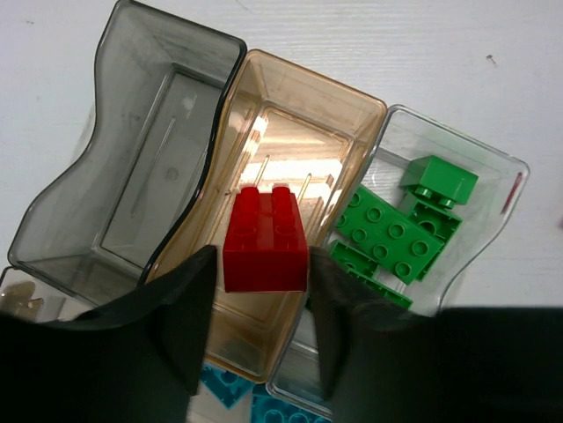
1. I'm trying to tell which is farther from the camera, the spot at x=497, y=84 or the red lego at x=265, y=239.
The spot at x=497, y=84.
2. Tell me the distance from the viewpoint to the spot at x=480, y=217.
19.3 centimeters.
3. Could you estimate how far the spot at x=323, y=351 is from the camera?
10.9 centimeters.
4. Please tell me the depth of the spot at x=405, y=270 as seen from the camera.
20.1 centimeters.
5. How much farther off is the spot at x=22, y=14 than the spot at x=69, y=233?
3.8 centimeters.
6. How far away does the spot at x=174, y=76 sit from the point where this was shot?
24.9 centimeters.
